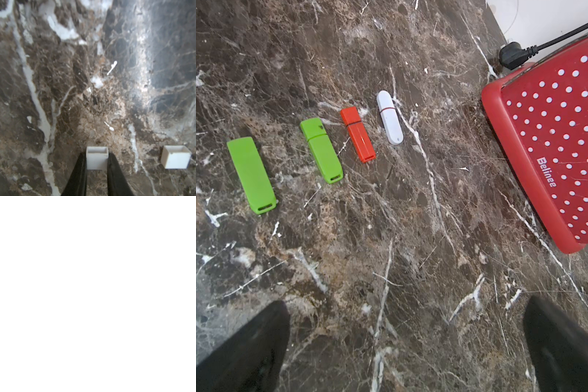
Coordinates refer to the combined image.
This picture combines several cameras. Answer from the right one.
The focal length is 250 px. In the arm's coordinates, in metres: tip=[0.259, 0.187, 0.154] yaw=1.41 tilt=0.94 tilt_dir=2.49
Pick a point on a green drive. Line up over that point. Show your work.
Green drive: pixel (253, 176)
Spot straight below the gripper: (319, 283)
Offset right in the image ~ -0.063 m
Offset up in the image ~ 0.076 m
Image right, in the arm's axes = (cos(yaw), sin(yaw)) = (cos(1.41), sin(1.41)) = (0.160, 0.987)
Image up, in the arm's axes = (-sin(yaw), cos(yaw)) = (-0.987, 0.160)
Move = offset right * image right + offset up * image up = -0.063 * (0.160, 0.987) + 0.076 * (-0.987, 0.160) = (-0.085, -0.050) m
New position = tip + move = (0.259, 0.187) + (-0.085, -0.050) = (0.174, 0.137) m
Length of the move = sqrt((-0.085)**2 + (-0.050)**2) = 0.099 m
Lined up before the move (within 0.02 m)? 0.099 >= 0.02, so no
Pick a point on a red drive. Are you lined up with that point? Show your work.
Red drive: pixel (358, 139)
Spot straight below the gripper: (319, 283)
Offset right in the image ~ 0.020 m
Offset up in the image ~ 0.127 m
Image right, in the arm's axes = (cos(yaw), sin(yaw)) = (cos(1.41), sin(1.41)) = (0.160, 0.987)
Image up, in the arm's axes = (-sin(yaw), cos(yaw)) = (-0.987, 0.160)
Move = offset right * image right + offset up * image up = 0.020 * (0.160, 0.987) + 0.127 * (-0.987, 0.160) = (-0.122, 0.040) m
New position = tip + move = (0.259, 0.187) + (-0.122, 0.040) = (0.137, 0.227) m
Length of the move = sqrt((-0.122)**2 + 0.040**2) = 0.128 m
Lined up (within 0.02 m)? 0.128 >= 0.02, so no
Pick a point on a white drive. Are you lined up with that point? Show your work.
White drive: pixel (390, 117)
Spot straight below the gripper: (319, 283)
Offset right in the image ~ 0.054 m
Offset up in the image ~ 0.162 m
Image right, in the arm's axes = (cos(yaw), sin(yaw)) = (cos(1.41), sin(1.41)) = (0.160, 0.987)
Image up, in the arm's axes = (-sin(yaw), cos(yaw)) = (-0.987, 0.160)
Move = offset right * image right + offset up * image up = 0.054 * (0.160, 0.987) + 0.162 * (-0.987, 0.160) = (-0.151, 0.079) m
New position = tip + move = (0.259, 0.187) + (-0.151, 0.079) = (0.108, 0.266) m
Length of the move = sqrt((-0.151)**2 + 0.079**2) = 0.170 m
Lined up (within 0.02 m)? 0.170 >= 0.02, so no
